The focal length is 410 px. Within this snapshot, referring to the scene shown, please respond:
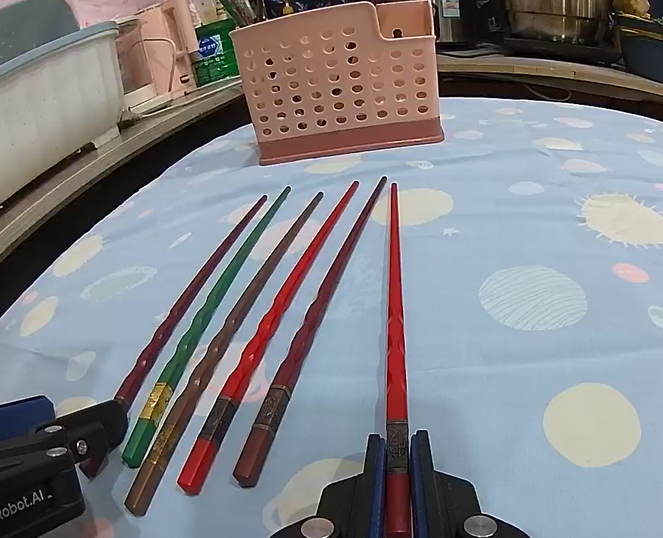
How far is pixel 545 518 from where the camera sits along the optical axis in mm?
88

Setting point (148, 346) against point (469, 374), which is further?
point (148, 346)

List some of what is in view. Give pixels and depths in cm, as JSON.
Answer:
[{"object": "pink holder", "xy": [342, 91], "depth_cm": 35.7}, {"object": "bright red chopstick", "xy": [395, 314], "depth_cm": 17.3}]

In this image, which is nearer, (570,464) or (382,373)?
(570,464)

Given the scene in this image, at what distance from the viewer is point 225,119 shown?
27.35 inches

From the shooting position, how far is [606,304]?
5.95 inches

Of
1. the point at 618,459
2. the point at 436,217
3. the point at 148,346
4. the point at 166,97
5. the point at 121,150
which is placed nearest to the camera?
the point at 618,459

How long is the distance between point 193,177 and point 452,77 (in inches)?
22.60

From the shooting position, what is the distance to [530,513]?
9.1cm

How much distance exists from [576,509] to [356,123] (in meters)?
0.356

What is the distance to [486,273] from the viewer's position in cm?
18.7

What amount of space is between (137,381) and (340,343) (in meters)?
0.100

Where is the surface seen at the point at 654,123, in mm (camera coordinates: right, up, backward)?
(409, 223, -402)

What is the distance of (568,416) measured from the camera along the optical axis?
0.373 feet

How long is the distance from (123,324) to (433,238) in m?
0.188

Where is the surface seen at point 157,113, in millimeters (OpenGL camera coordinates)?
(-297, 270, -616)

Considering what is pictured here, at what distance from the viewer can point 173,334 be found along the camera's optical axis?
203 millimetres

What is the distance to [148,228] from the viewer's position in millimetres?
345
